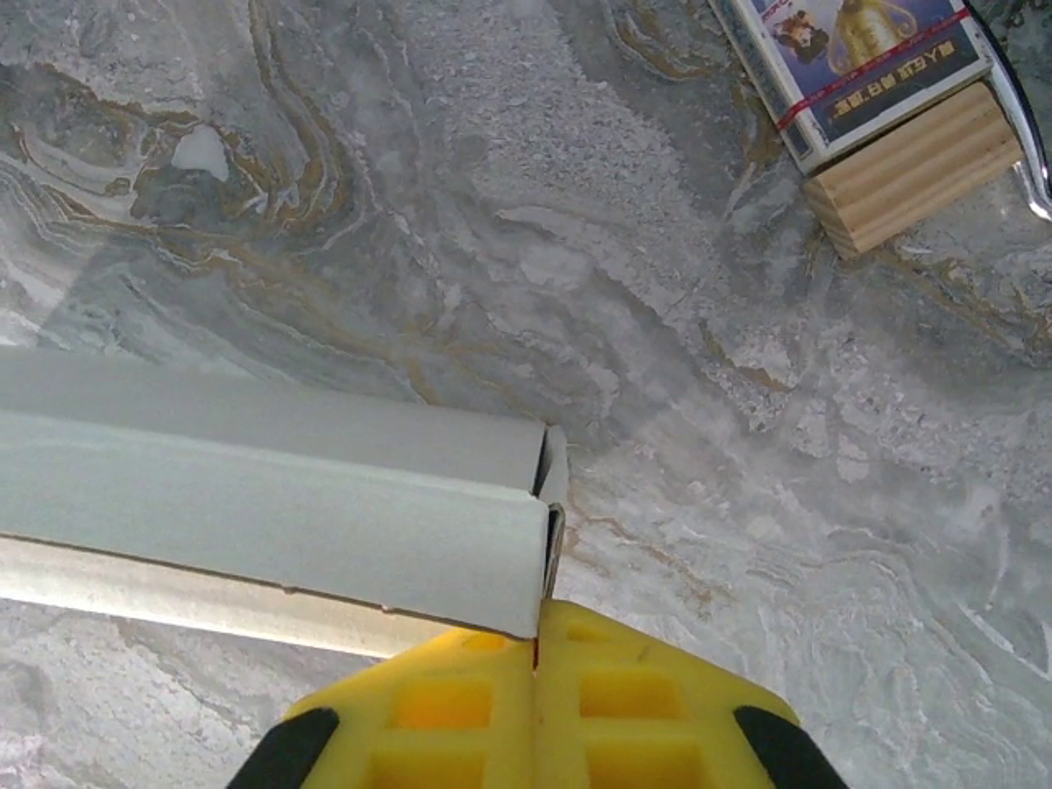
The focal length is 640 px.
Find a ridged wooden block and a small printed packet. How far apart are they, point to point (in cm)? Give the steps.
Ridged wooden block: pixel (911, 173), depth ≈ 20.4 cm
Small printed packet: pixel (872, 66), depth ≈ 19.9 cm
Offset across the image ≈ 3.5 cm
Depth offset = 20.4 - 19.9 = 0.5 cm
Total distance = sqrt(offset across the image^2 + depth offset^2) = sqrt(3.5^2 + 0.5^2) = 3.5 cm
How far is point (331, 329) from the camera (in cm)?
23.1
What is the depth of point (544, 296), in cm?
22.7
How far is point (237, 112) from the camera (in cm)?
22.8
